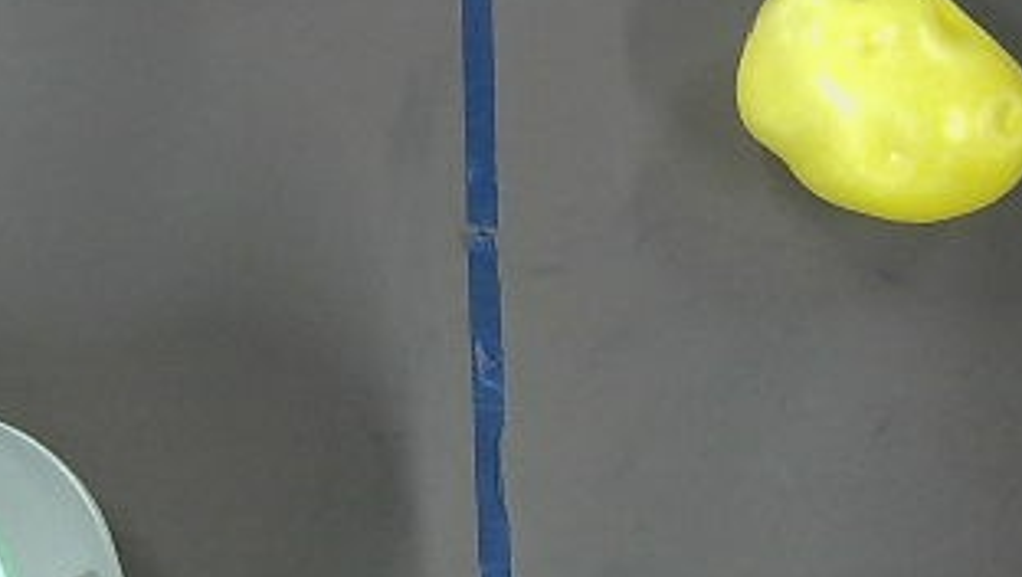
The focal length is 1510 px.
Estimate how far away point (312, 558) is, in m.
0.487
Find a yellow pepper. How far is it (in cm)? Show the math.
Location: (899, 113)
Opposite edges: (800, 181), (965, 17)
Size in the image = √((965 − 800)² + (181 − 17)²) = 233 px
Real size ≈ 6.8 cm
Depth = focal length × real size ÷ size in the image = 1510 × 6.8 ÷ 233 = 44.1 cm
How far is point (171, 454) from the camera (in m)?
0.491
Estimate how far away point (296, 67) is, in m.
0.500
